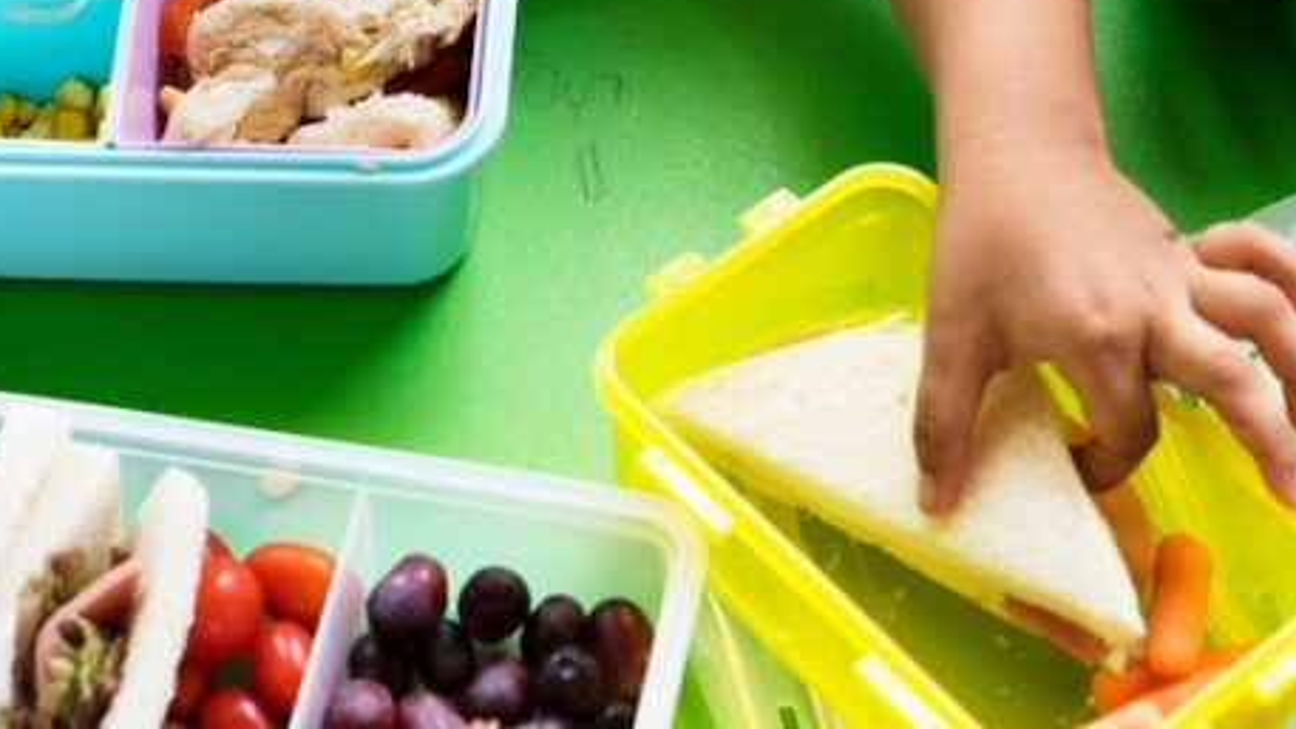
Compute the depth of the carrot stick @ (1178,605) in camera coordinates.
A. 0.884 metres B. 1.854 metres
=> A
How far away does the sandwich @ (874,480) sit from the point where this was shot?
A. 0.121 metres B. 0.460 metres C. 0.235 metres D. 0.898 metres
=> D
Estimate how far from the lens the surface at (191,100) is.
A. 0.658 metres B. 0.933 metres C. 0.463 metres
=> B
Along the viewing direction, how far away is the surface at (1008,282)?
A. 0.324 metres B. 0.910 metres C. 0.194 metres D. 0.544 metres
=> B
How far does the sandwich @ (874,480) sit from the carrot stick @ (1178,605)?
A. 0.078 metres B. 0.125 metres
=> A
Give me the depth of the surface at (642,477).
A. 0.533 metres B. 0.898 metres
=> B
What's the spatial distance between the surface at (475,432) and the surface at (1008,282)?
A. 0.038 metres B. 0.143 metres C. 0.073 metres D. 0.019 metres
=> B
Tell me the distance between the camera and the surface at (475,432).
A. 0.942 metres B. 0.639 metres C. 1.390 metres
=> A
